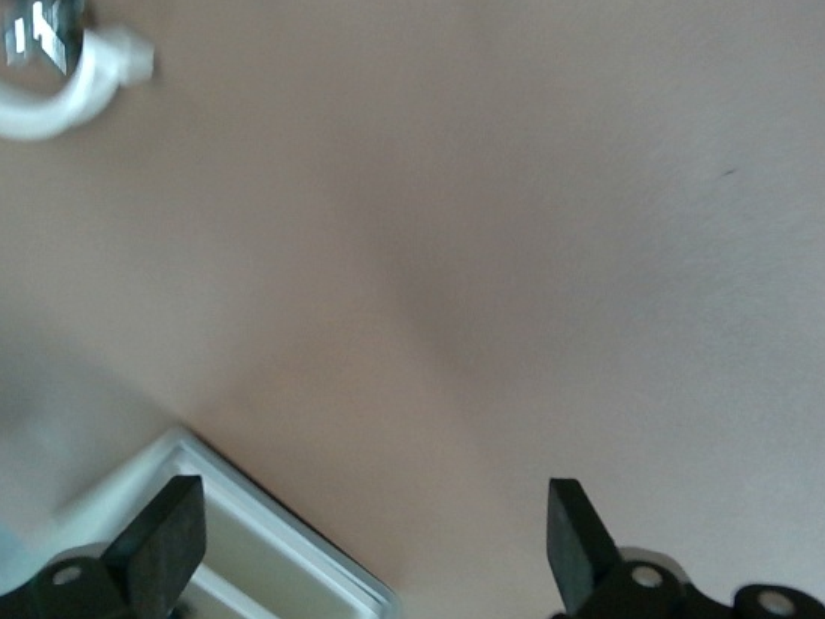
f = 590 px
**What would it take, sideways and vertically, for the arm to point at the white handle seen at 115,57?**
left: 0.148 m and up: 0.172 m

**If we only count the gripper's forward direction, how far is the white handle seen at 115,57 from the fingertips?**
0.158 m

